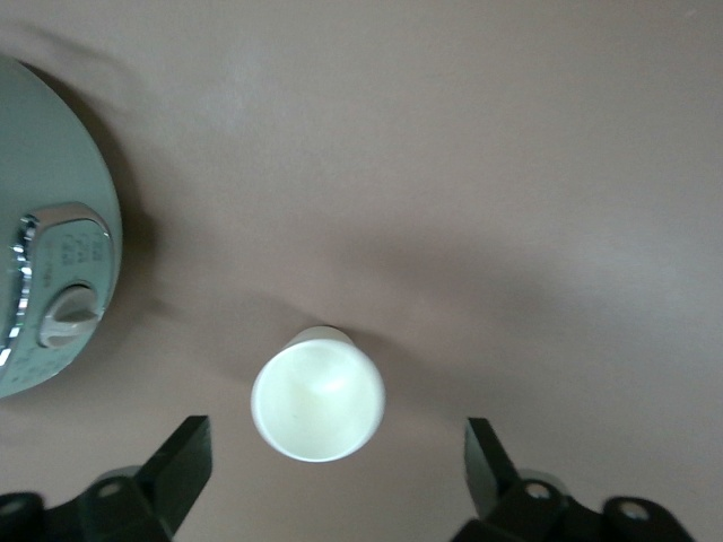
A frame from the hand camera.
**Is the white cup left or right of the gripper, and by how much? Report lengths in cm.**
1.9 cm to the left

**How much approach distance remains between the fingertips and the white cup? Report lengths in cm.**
10.7 cm

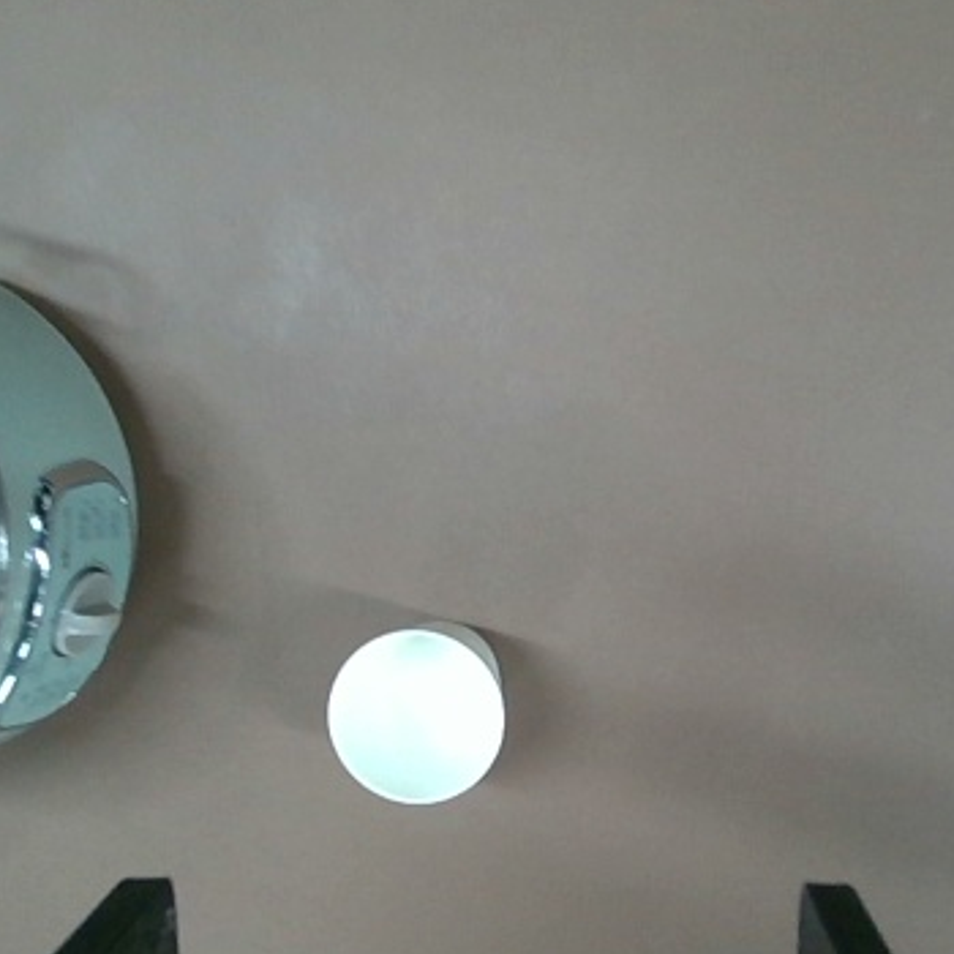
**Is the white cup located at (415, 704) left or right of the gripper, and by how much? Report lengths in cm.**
5.1 cm to the left

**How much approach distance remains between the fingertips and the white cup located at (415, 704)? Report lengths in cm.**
29.6 cm

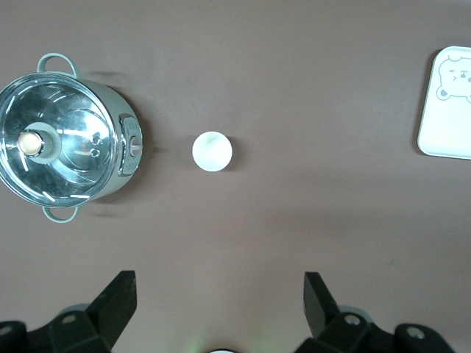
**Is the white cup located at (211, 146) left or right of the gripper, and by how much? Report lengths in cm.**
4.1 cm to the left

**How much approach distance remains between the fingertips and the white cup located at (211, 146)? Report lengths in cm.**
40.0 cm

